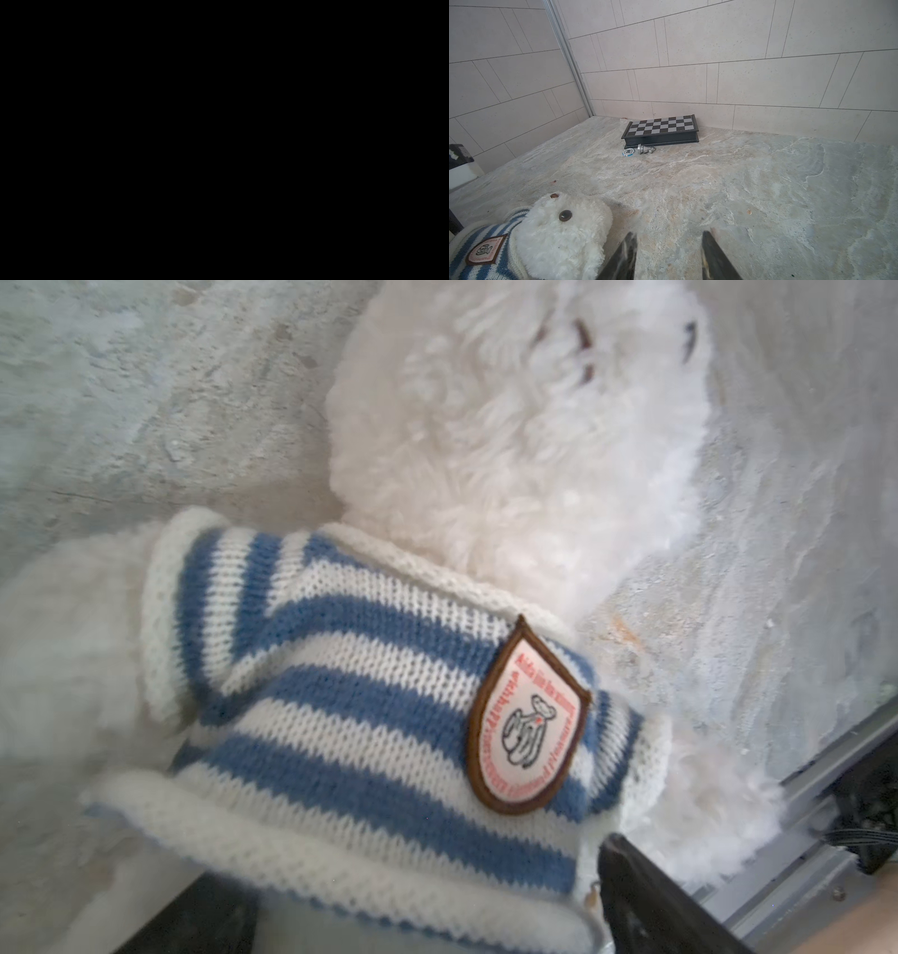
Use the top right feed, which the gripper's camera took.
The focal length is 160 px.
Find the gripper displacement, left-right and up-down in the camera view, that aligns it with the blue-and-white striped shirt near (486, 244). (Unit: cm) 23.9 centimeters left and 11.2 centimeters down
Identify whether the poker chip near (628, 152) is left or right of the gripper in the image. Left
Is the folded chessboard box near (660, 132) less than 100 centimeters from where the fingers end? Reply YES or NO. YES
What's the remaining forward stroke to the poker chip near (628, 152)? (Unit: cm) About 39.2 centimeters
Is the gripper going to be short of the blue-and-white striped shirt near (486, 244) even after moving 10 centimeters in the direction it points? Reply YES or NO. NO
